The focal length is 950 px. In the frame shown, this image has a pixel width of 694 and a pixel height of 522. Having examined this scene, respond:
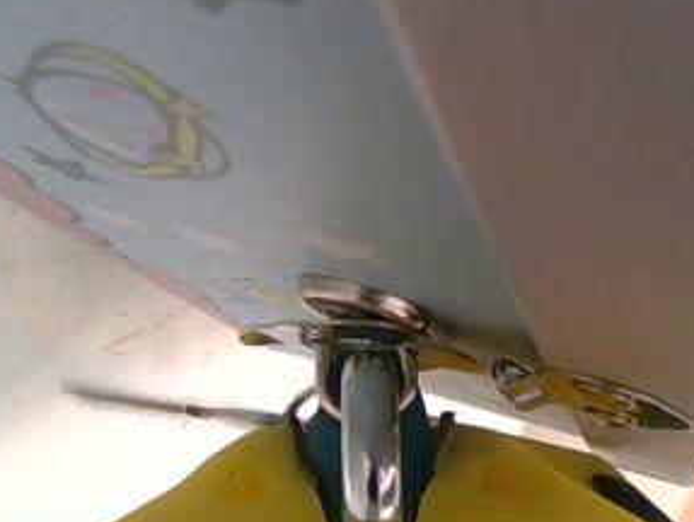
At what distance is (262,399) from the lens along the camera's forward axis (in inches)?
9.74

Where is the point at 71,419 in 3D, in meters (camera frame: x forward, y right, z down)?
(0.176, -0.050, 0.028)

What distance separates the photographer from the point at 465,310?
0.284ft

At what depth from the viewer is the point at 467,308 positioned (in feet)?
0.283

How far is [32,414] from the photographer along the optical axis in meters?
0.165

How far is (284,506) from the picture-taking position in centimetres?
8.0

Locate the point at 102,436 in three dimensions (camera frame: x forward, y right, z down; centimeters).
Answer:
(18.8, -4.7, 3.3)

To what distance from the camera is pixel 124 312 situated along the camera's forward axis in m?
0.175

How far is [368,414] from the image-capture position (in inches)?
3.13

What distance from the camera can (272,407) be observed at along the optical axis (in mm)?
254

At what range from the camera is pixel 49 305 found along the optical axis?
156mm
